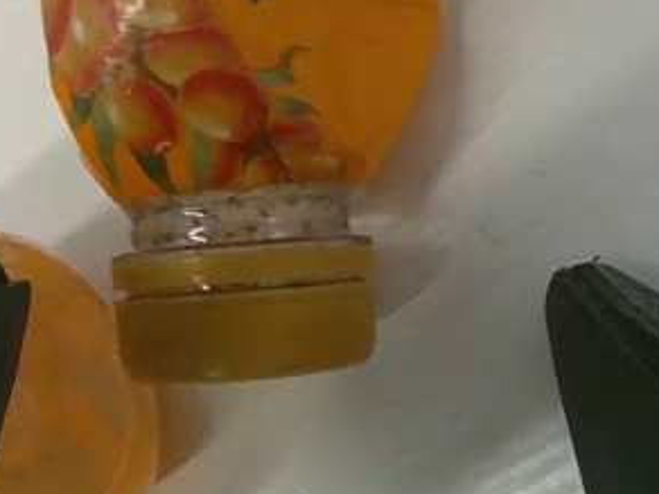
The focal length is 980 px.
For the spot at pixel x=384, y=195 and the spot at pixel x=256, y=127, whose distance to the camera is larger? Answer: The spot at pixel x=384, y=195 is more distant.
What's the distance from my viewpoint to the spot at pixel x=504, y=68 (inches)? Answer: Approximately 6.3in.
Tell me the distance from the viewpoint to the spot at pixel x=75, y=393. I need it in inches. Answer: The camera is 6.5in from the spot at pixel x=75, y=393.
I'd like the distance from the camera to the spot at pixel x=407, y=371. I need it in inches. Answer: Estimated at 6.6in.
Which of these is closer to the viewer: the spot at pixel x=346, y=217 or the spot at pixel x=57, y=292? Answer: The spot at pixel x=346, y=217, by the look of it.
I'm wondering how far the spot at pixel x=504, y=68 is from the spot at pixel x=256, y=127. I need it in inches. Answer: Close to 2.0in.
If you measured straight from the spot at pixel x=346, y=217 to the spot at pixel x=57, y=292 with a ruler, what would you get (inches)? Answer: Roughly 2.3in in a straight line.
